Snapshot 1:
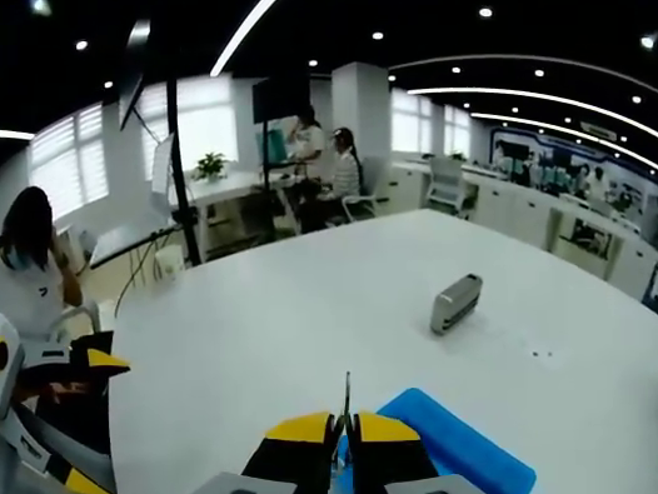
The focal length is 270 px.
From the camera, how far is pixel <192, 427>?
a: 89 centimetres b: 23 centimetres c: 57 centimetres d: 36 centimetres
b
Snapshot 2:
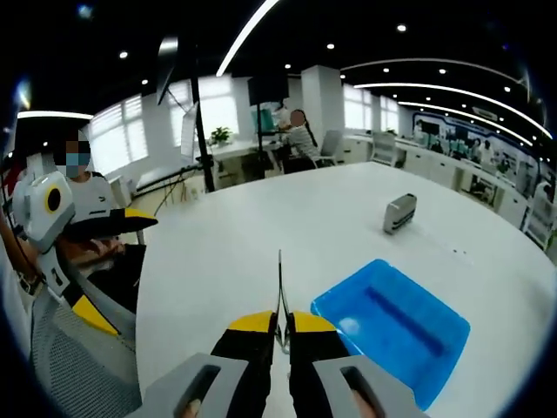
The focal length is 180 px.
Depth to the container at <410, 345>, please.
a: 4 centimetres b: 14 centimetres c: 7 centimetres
b
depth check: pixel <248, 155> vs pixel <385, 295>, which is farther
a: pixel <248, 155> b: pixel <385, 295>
a
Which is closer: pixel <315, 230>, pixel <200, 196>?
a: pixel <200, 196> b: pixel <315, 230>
b
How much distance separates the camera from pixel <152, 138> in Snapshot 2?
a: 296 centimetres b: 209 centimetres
a
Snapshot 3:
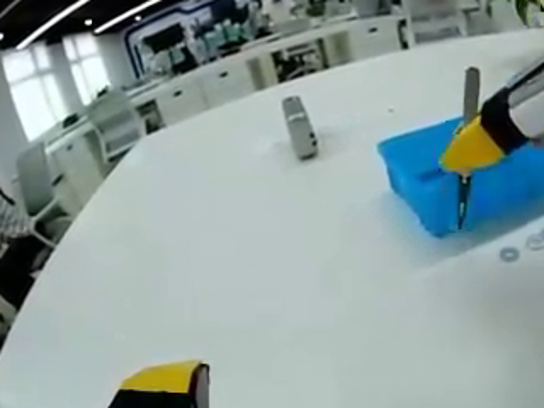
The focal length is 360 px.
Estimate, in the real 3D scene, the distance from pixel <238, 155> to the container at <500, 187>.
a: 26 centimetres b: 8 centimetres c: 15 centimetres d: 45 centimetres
d
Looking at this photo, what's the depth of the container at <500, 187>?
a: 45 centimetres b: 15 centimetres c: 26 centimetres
c
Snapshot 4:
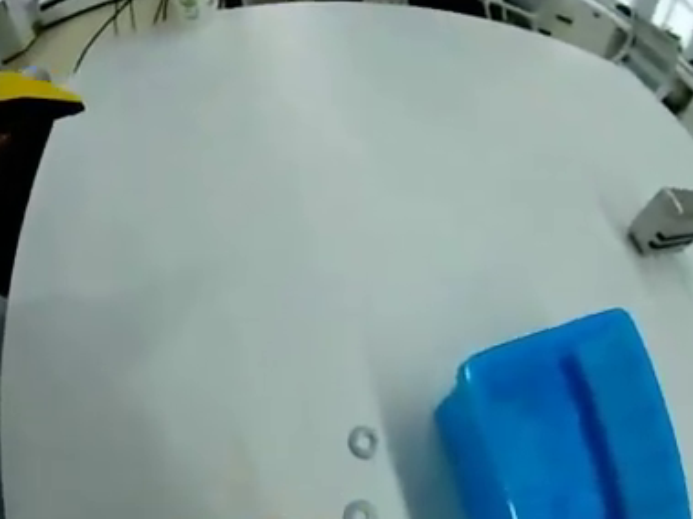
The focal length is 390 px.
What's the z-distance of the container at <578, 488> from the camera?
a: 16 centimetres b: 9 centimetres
a
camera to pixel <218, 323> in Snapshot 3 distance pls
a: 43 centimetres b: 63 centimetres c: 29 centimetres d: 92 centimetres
c
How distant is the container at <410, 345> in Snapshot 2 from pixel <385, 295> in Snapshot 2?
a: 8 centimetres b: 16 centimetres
a
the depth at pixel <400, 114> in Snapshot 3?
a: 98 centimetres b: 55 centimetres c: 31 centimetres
b
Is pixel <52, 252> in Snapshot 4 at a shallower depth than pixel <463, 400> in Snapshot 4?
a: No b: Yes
a
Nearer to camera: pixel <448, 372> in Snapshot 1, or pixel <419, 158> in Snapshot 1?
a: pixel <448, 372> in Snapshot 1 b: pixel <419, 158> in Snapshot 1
a
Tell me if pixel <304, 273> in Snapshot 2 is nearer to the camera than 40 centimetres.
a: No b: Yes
b
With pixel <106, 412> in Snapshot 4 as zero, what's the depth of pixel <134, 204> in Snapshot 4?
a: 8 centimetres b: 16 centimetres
a
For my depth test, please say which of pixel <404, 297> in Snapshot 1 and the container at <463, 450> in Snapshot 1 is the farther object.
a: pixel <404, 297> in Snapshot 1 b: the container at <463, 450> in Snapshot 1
a
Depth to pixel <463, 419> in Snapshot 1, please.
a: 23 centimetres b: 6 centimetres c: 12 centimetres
a
